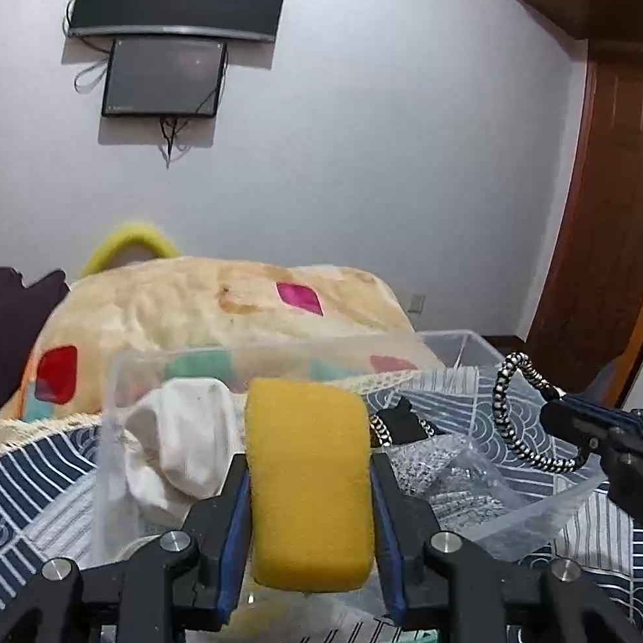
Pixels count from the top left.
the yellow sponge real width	3 cm
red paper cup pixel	not visible
